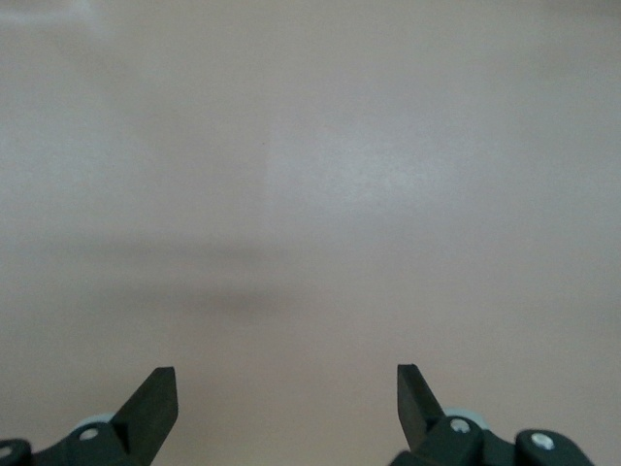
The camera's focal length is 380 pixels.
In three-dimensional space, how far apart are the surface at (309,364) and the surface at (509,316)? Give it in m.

0.350m

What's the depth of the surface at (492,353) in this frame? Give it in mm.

638mm

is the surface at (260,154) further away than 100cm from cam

no

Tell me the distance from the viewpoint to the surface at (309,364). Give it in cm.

63.6cm

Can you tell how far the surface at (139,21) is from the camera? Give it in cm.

58.9cm

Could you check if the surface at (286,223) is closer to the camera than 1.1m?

yes

